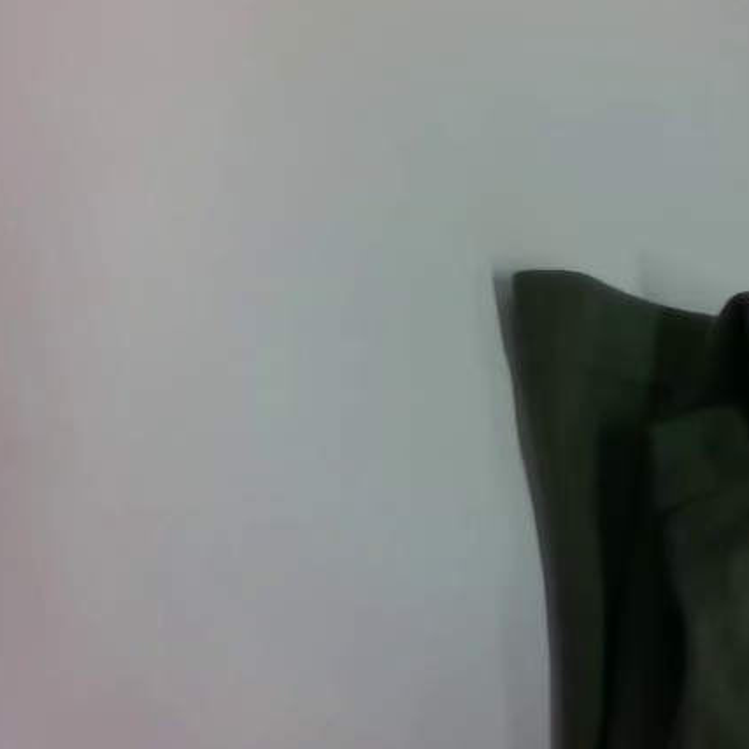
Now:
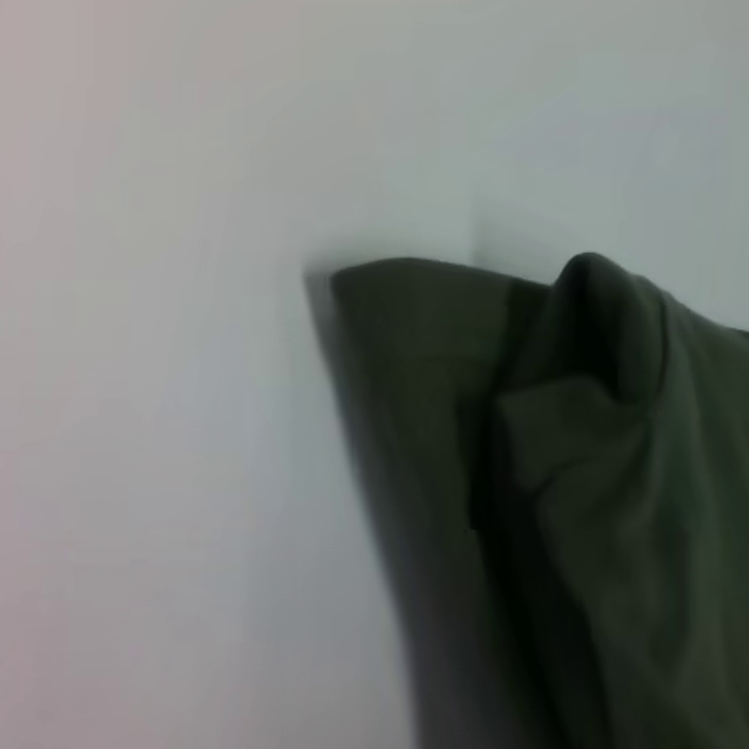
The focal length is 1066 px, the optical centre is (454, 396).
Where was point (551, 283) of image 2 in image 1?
[714, 315]
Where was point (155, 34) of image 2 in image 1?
[364, 110]
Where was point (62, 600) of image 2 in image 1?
[317, 610]
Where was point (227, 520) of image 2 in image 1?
[445, 539]
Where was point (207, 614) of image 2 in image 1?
[434, 623]
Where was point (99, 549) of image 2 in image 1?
[344, 566]
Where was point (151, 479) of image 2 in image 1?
[382, 504]
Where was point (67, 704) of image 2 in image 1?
[326, 700]
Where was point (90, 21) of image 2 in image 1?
[312, 104]
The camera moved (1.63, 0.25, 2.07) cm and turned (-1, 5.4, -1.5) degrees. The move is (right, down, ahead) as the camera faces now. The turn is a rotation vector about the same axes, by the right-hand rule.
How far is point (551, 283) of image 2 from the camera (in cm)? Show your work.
In image 1: (714, 315)
Lens distortion: small
Without the rotation = (714, 315) rotated by (1, -5.4, 1.5) degrees = (612, 303)
Parallax in x = 612 - 551 = 61 px
Pixels from centre = 612 - 454 = 158 px
Depth = (focal length * move right - pixels from centre * move ahead) / parallax = (1066 * 1.63 - 158 * 2.07) / 61 = (1737.58 - 327.06) / 61 = 1410.52 / 61 = 23.1 cm
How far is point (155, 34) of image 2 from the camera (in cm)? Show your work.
In image 1: (364, 110)
Lens distortion: small
Without the rotation = (364, 110) rotated by (1, -5.4, 1.5) degrees = (269, 83)
Parallax in x = 269 - 155 = 114 px
Pixels from centre = 269 - 454 = -185 px
Depth = (focal length * move right - pixels from centre * move ahead) / parallax = (1066 * 1.63 - (-185) * 2.07) / 114 = (1737.58 - (-382.95)) / 114 = 2120.53 / 114 = 18.6 cm
